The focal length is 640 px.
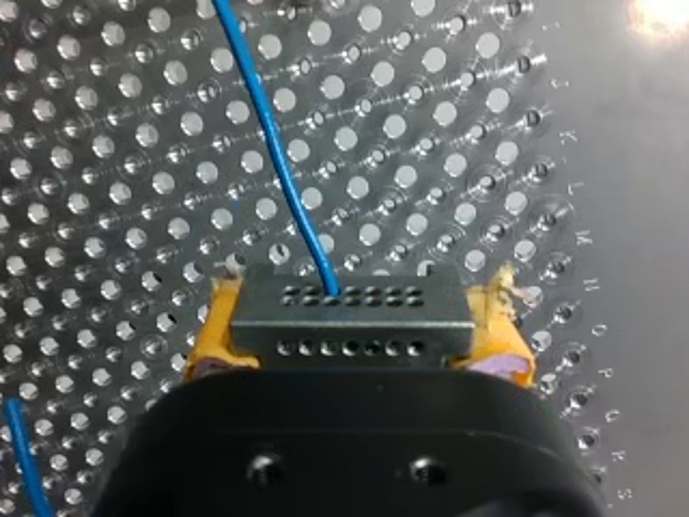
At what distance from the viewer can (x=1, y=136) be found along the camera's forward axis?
278 millimetres

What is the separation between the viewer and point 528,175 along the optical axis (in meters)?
0.252

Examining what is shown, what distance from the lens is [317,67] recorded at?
0.252 metres

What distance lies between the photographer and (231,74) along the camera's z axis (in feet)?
0.843

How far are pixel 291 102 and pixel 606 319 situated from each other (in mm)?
155

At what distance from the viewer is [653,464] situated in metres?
0.279

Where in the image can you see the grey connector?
[345,313]

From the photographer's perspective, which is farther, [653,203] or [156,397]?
[156,397]

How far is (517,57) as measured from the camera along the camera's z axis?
0.790 ft

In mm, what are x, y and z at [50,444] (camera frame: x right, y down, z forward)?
(-146, 92, 321)

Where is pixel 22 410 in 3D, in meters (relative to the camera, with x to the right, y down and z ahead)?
(-0.158, 0.074, 0.317)

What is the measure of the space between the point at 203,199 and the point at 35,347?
11.4 cm

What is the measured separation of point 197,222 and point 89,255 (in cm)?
5.3

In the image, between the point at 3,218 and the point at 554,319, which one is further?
the point at 3,218

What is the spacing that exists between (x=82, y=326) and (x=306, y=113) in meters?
0.144

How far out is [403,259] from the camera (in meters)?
0.269

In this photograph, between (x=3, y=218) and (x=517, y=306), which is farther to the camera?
(x=3, y=218)

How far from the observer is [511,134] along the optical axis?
0.816ft

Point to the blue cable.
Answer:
(272, 141)
